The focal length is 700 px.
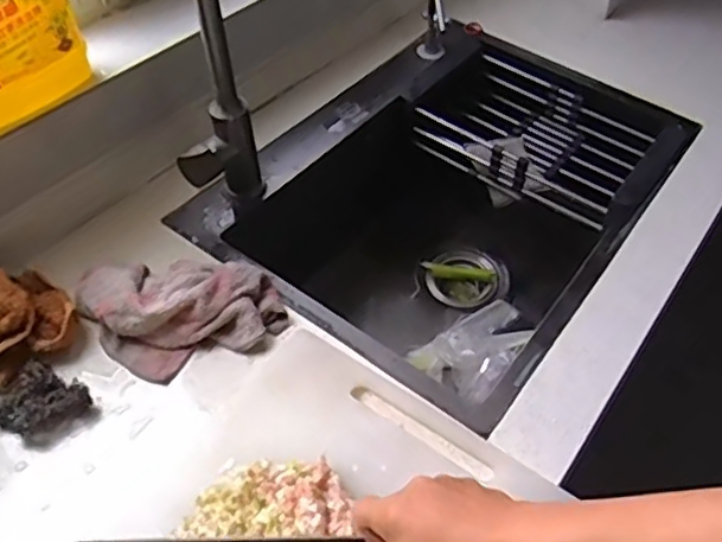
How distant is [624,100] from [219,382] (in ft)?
2.51

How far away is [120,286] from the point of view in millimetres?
765

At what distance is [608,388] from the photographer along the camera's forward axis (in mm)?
718

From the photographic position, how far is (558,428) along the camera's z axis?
690 mm

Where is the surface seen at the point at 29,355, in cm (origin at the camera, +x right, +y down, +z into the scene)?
(-32.0, 7.9, 74.2)

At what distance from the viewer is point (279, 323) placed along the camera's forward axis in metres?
0.77

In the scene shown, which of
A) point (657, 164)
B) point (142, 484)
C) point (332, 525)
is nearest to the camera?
point (332, 525)

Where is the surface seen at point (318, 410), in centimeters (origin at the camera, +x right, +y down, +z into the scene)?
(-3.7, 13.6, 71.2)

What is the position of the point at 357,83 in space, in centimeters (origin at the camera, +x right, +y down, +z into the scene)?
(-0.2, -30.2, 111.1)

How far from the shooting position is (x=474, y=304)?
1.10 metres

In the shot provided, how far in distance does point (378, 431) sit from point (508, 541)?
10.39 inches

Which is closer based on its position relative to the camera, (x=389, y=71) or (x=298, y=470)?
(x=298, y=470)

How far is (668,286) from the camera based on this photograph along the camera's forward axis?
81.5 centimetres

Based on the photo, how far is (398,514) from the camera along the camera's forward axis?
481 mm

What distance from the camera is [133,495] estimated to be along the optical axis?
66.7 cm

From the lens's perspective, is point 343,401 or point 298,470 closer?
point 298,470

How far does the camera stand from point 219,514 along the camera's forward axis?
2.048 feet

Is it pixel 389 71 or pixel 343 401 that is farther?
pixel 389 71

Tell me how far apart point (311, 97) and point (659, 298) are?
60.0 cm

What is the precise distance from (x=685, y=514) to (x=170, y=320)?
530 millimetres

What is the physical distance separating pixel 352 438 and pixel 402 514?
0.21 meters

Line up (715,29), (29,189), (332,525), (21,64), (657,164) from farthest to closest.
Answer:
(715,29), (657,164), (29,189), (21,64), (332,525)
